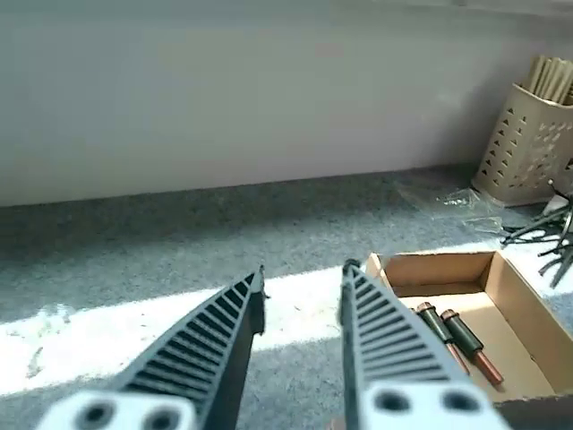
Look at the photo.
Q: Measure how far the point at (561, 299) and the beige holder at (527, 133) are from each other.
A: 21.9 cm.
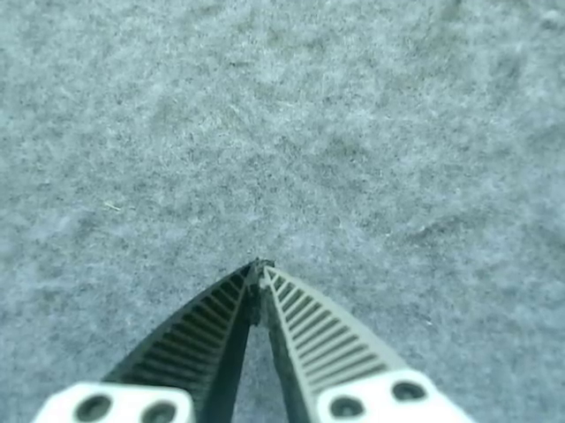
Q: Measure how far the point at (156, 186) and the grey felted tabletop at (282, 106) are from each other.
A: 5.5 cm.
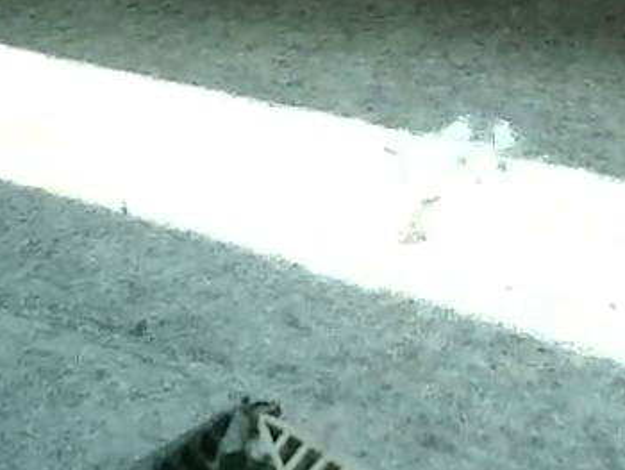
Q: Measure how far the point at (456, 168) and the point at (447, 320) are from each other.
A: 7.3 cm.
